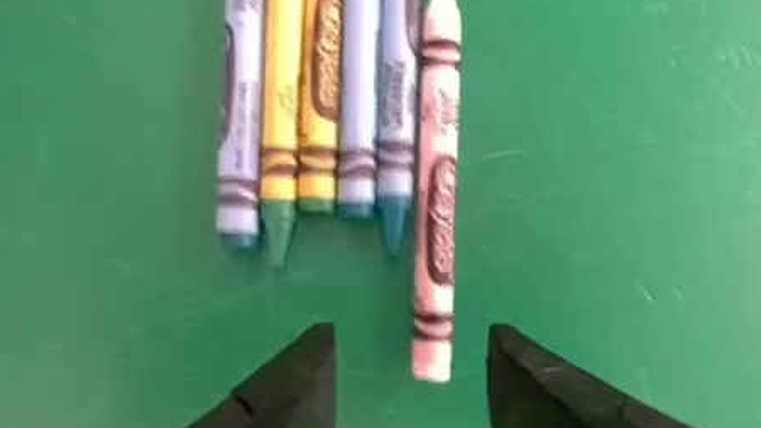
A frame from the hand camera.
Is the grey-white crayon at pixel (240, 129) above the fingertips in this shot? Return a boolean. True.
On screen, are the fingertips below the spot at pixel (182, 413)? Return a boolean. False.
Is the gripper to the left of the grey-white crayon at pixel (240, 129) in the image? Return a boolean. False
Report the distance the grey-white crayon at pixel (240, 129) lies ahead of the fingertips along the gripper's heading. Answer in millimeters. The grey-white crayon at pixel (240, 129): 23 mm.
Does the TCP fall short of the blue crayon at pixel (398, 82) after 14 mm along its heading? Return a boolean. True
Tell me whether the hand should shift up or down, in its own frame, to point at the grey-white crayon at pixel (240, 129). It's up.
